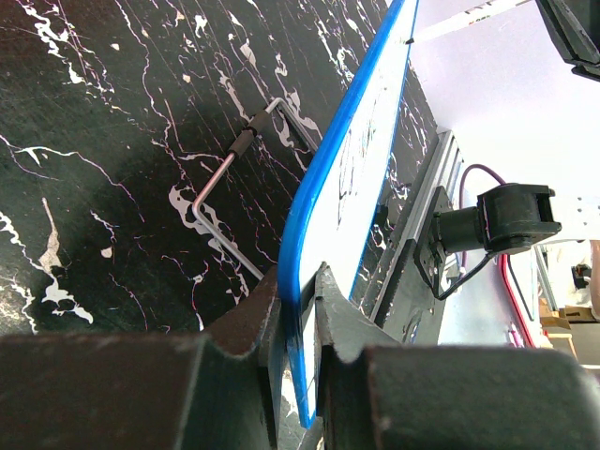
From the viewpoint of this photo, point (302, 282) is 107 mm away.
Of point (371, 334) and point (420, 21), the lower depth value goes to point (371, 334).
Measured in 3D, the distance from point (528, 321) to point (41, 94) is 1016 mm.
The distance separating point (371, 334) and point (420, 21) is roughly 720 mm.
